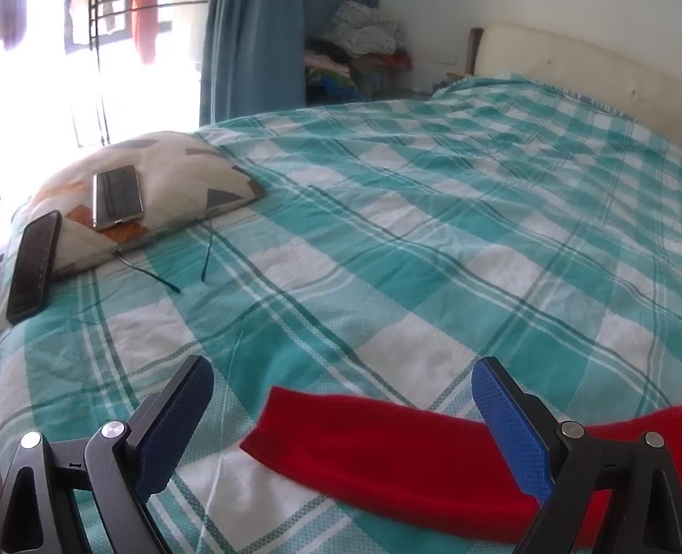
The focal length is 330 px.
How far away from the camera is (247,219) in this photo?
17.15 inches

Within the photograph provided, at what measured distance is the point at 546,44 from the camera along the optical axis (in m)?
1.030

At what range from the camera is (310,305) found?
309 mm

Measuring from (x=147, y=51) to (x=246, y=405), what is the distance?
2143mm

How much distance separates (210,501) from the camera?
0.164 m

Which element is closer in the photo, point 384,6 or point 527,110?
point 527,110

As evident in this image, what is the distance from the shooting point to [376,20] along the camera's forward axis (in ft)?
5.345

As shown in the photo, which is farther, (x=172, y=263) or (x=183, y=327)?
(x=172, y=263)

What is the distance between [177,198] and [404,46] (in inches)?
77.91

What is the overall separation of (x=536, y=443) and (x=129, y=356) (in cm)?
29.4

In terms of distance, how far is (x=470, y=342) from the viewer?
0.275 meters

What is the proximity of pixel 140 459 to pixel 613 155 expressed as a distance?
1.339 meters

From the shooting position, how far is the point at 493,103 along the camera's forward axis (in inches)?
43.93

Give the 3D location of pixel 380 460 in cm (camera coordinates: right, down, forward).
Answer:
(2.6, 12.3, 19.7)

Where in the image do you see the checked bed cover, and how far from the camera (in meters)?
[399,210], 0.452 meters

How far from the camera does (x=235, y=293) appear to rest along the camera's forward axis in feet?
1.042

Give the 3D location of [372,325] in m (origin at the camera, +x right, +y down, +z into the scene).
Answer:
(0.028, 0.043, 0.292)
